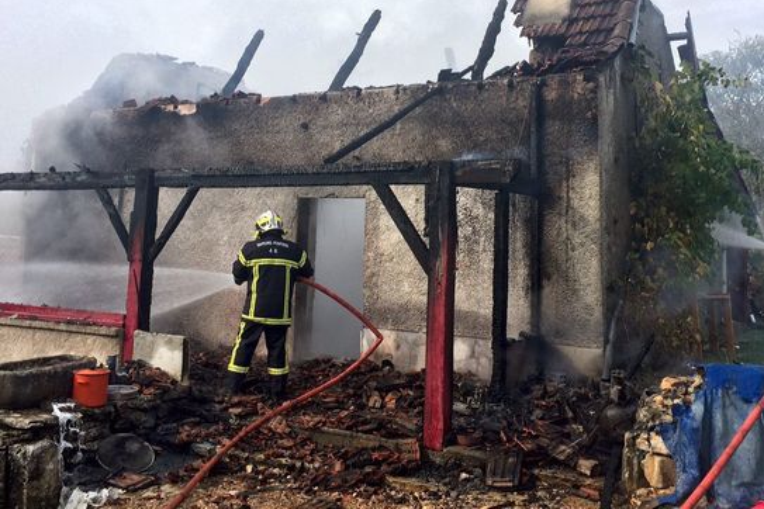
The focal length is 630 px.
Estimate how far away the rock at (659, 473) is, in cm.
426.6
